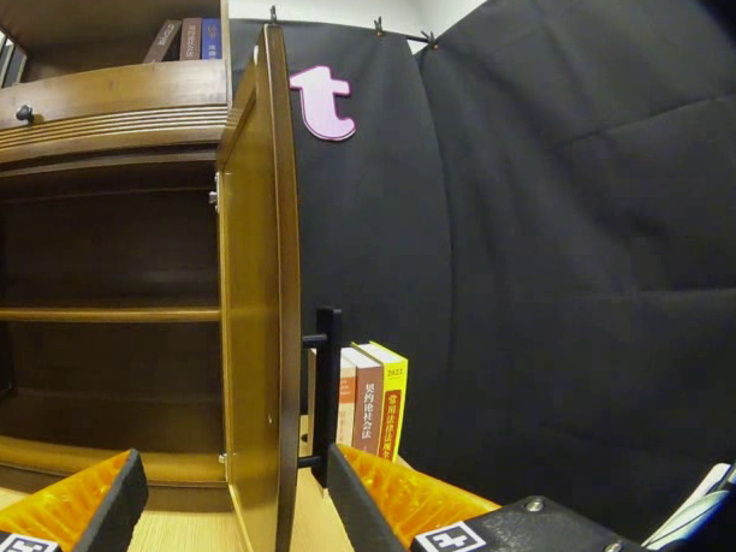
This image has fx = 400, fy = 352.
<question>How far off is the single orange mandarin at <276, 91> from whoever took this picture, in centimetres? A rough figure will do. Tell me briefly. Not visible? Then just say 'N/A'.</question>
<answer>N/A</answer>
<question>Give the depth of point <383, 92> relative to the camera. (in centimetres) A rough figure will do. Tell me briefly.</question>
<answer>It's roughly 122 cm from the lens.</answer>
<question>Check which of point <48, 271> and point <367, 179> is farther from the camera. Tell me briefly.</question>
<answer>Point <367, 179>.</answer>
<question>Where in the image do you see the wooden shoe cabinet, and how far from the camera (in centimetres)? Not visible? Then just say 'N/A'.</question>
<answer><64, 114>, 38 cm</answer>
